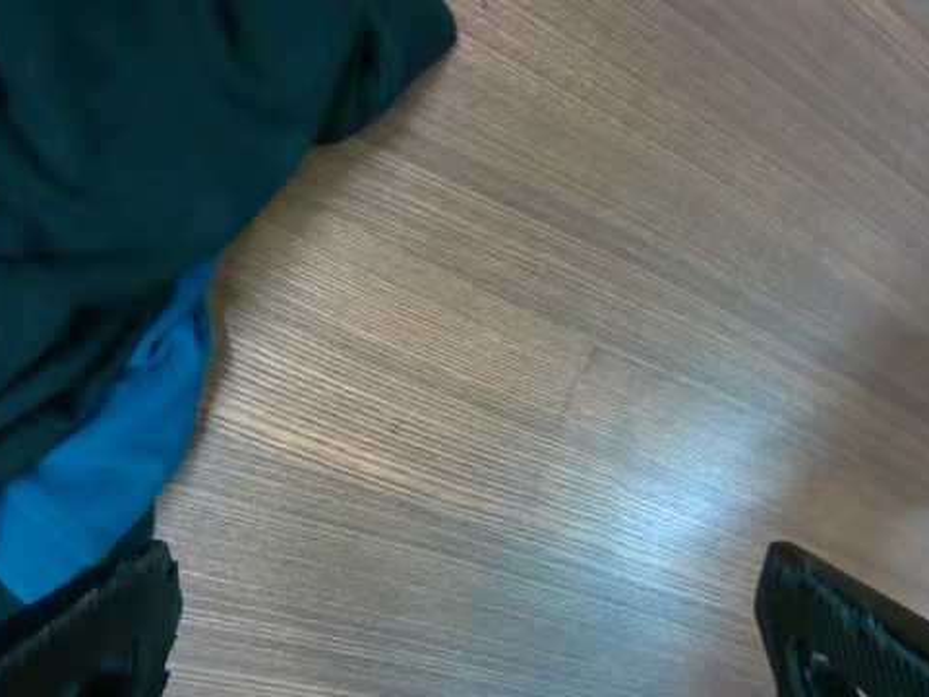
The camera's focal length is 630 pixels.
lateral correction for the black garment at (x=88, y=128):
left
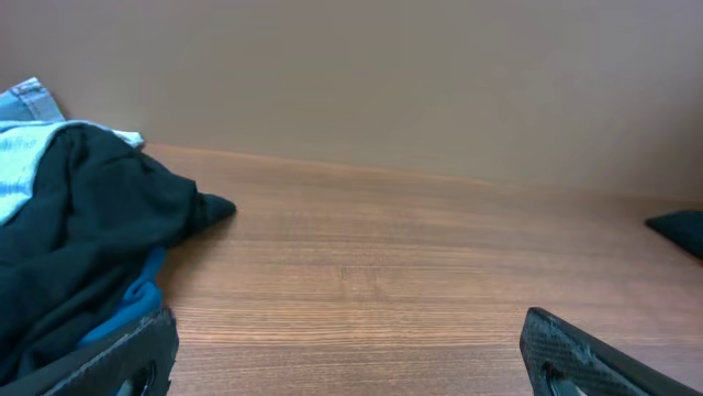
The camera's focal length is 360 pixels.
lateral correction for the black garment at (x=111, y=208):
left
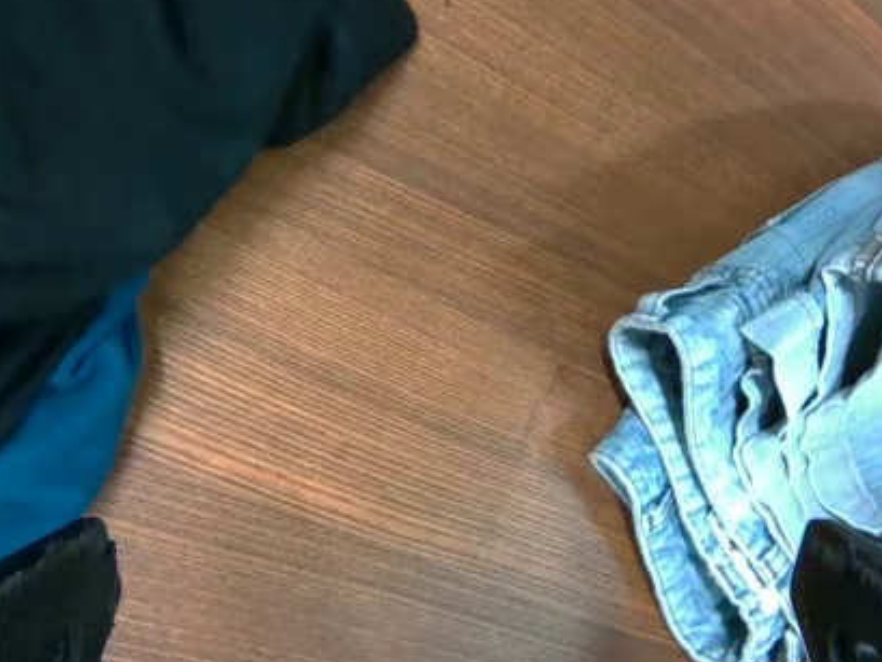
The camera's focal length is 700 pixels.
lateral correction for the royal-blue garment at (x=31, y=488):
left
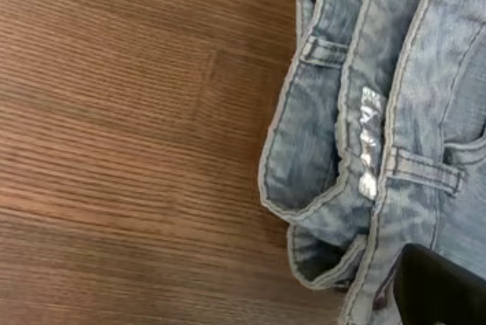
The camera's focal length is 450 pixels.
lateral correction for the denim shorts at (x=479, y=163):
right
